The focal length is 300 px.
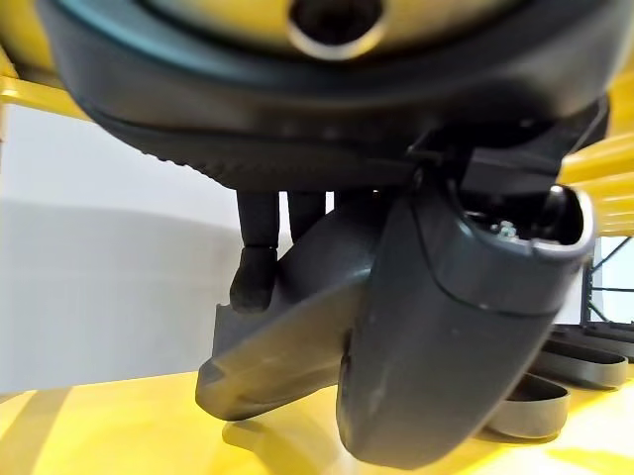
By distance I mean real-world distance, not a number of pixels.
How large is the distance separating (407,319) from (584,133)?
0.05 metres

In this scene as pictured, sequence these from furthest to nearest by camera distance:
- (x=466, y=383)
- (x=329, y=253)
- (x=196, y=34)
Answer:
(x=329, y=253)
(x=466, y=383)
(x=196, y=34)

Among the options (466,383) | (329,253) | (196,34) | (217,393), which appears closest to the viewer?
(196,34)

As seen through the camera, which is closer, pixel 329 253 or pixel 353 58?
pixel 353 58

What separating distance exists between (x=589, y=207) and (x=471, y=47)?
4.1 cm

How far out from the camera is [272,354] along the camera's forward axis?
127 mm

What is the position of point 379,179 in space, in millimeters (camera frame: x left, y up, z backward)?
(-11, 16, -70)

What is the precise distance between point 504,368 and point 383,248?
0.04 meters

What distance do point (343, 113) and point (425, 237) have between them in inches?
1.17

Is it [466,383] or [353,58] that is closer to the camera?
[353,58]

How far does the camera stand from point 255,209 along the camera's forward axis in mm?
120

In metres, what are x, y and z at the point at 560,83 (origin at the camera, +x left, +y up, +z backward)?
(-0.037, 0.027, -0.048)

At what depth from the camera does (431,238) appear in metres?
0.06

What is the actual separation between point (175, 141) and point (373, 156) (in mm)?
42

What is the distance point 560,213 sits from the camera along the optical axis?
6.0cm

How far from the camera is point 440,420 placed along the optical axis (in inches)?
3.11

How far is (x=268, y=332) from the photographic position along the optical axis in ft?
0.39

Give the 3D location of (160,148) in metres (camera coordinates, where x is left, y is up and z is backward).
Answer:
(0.037, 0.022, -0.065)

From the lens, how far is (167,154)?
0.221ft

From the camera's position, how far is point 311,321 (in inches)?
4.06

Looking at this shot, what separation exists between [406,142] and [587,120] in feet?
0.11

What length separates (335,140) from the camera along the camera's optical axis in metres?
0.06

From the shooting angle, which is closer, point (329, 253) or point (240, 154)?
point (240, 154)
